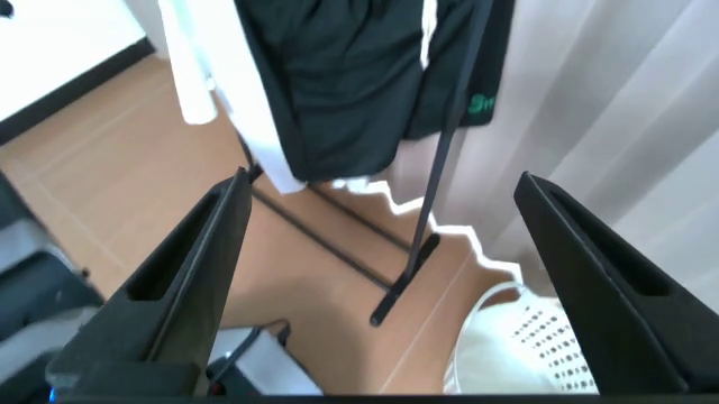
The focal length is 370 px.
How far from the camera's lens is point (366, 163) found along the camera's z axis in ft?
2.478

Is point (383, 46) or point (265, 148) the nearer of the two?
point (383, 46)

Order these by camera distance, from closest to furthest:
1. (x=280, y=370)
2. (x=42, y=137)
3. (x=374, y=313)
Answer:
(x=280, y=370), (x=374, y=313), (x=42, y=137)

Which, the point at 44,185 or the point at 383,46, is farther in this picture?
the point at 44,185

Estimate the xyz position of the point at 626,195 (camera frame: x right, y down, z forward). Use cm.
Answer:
(57.8, -1.1, 77.2)

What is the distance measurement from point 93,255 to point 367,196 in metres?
1.036

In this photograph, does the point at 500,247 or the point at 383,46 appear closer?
the point at 383,46

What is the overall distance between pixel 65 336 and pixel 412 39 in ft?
1.899

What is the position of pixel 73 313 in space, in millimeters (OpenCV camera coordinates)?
(-271, 108, 342)

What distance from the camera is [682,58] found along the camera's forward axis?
1.772 ft

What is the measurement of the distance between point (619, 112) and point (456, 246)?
777 millimetres

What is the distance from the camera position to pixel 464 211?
1.239m

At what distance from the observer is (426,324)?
118.2 cm

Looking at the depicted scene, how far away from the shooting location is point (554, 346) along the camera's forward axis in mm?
985

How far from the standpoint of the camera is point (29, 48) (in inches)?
64.11

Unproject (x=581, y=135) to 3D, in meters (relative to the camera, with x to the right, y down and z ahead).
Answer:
(0.461, -0.136, 0.741)

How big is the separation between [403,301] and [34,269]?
1.032m

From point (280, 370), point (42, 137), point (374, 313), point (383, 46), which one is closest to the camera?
point (383, 46)

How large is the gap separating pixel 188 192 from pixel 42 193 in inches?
23.48

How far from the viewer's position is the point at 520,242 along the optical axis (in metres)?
1.161

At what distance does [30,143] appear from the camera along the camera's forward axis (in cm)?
162.1

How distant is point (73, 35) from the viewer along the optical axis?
173.8 centimetres

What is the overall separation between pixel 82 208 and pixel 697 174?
6.149 ft
